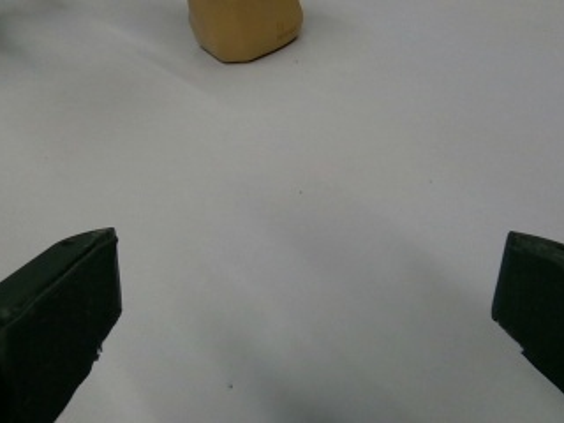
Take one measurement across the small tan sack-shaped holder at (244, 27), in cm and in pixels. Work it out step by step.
Actual size ≈ 7.7 cm
Edge pixels: (194, 31), (298, 31)
Size in the image = 298 - 194 = 104 px
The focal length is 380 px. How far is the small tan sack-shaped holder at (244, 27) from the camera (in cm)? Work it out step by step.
Depth = focal length × actual size / size in the image = 380 × 7.7 / 104 = 28.1 cm
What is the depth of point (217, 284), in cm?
16.6
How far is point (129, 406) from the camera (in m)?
0.139
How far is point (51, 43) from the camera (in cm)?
34.8
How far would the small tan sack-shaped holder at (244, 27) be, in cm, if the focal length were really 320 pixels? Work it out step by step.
Depth = focal length × actual size / size in the image = 320 × 7.7 / 104 = 23.7 cm
